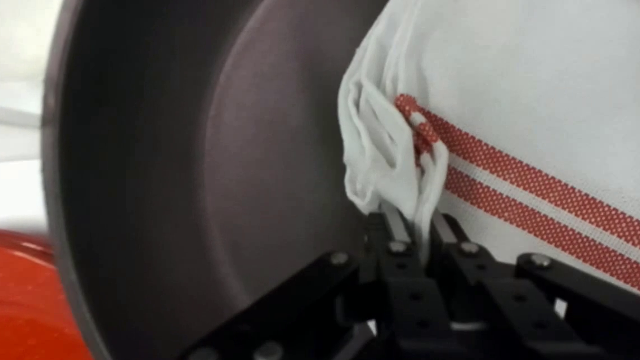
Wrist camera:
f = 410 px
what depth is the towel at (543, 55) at Looks like 16.6 cm.
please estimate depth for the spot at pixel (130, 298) That's 17.7 cm.
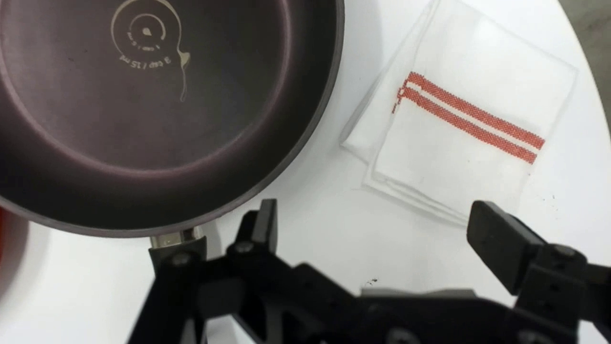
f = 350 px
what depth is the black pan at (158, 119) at Looks like 30.2 cm.
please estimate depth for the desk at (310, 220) That's 32.7 cm.
